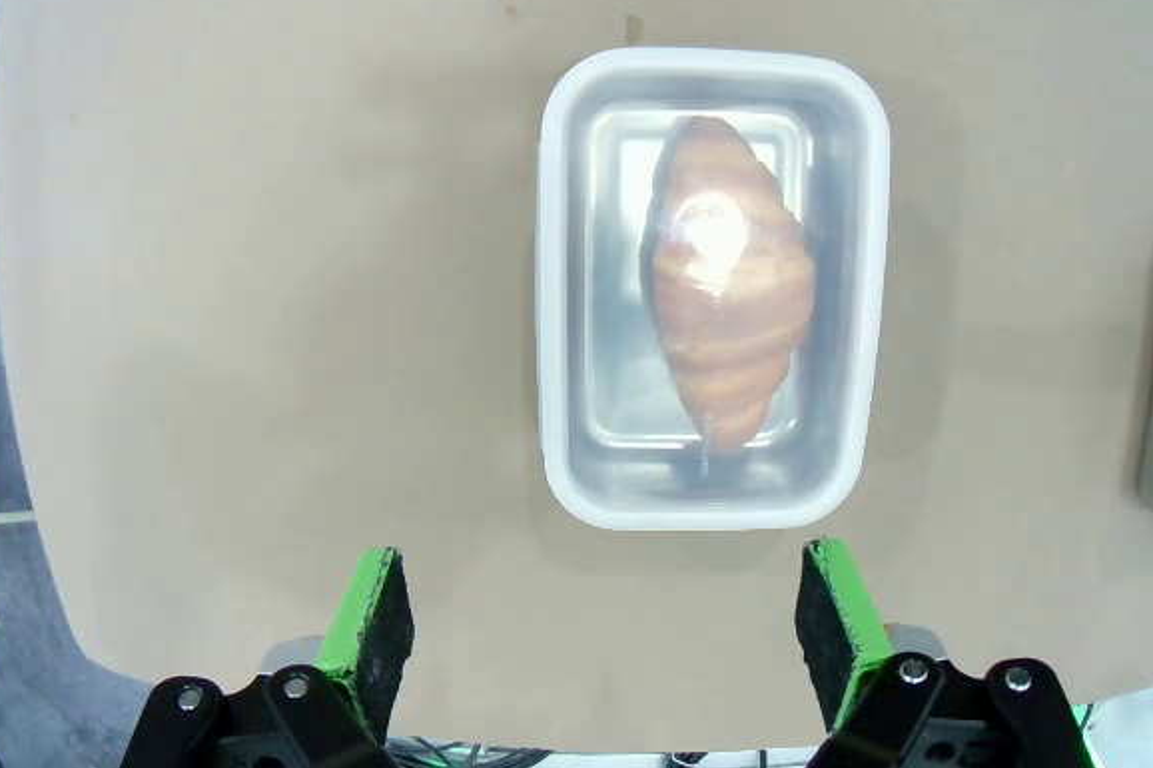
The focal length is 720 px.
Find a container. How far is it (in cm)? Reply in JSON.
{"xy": [631, 463], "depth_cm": 35.1}
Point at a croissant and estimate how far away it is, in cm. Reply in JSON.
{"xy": [729, 272], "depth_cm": 28.0}
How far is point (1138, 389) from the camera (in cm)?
33.4
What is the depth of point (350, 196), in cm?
31.9
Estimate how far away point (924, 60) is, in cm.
29.3
